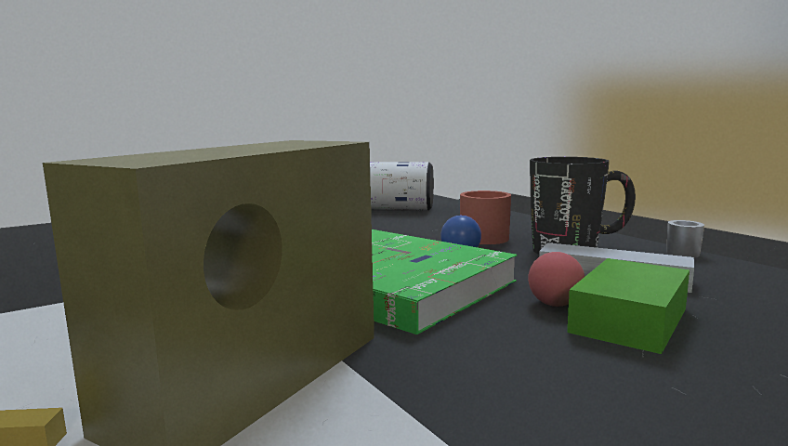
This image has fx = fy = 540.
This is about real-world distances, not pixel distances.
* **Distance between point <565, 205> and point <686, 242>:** 132 mm
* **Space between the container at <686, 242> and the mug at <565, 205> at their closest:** 36 mm
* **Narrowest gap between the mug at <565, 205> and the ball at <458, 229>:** 57 mm
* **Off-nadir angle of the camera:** 78°
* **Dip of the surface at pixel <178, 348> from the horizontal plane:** 90°
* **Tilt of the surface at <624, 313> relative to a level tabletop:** 90°
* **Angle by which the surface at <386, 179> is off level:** 67°
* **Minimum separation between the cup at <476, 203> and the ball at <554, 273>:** 173 mm
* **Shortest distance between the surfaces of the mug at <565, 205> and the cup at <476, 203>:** 31 mm
